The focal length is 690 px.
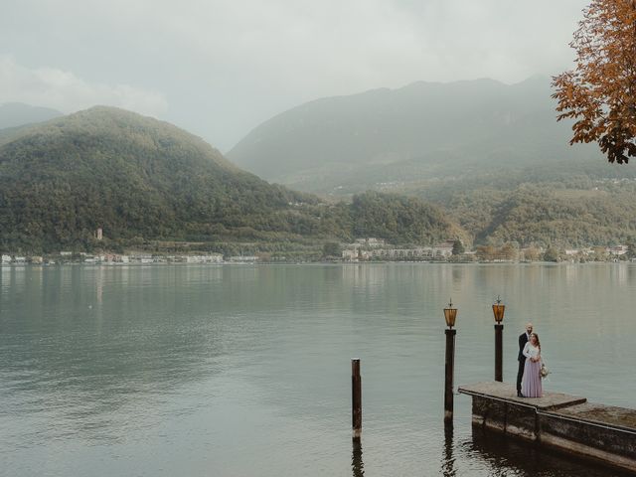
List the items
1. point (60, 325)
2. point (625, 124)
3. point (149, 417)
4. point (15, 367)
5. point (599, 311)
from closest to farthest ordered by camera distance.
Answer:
point (625, 124) → point (149, 417) → point (15, 367) → point (60, 325) → point (599, 311)

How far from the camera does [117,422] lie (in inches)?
853

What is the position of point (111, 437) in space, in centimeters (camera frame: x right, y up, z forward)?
(-601, -580, 1997)

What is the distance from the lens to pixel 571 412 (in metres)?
17.2

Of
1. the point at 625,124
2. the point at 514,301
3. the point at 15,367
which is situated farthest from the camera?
the point at 514,301

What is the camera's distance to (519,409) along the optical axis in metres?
18.2

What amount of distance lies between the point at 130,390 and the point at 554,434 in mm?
16391

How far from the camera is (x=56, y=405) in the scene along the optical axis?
23812 mm

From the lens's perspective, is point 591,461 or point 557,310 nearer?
point 591,461

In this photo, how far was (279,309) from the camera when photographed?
65.6 meters

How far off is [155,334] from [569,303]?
145 ft

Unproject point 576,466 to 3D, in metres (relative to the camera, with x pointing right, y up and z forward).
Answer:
(6.23, -5.49, 16.50)

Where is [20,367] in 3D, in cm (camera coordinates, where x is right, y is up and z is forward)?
(-1379, -596, 3175)

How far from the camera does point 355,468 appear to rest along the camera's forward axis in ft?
57.0

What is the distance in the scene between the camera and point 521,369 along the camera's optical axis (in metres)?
18.8

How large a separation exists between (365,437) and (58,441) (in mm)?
8739

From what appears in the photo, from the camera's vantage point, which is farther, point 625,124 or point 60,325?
point 60,325

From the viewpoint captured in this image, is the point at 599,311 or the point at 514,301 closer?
the point at 599,311

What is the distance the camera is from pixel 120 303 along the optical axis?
73312mm

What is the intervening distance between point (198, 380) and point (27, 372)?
26.4 feet

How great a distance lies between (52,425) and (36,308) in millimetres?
48579

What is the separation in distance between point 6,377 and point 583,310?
49.9 meters

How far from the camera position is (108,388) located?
27219 millimetres
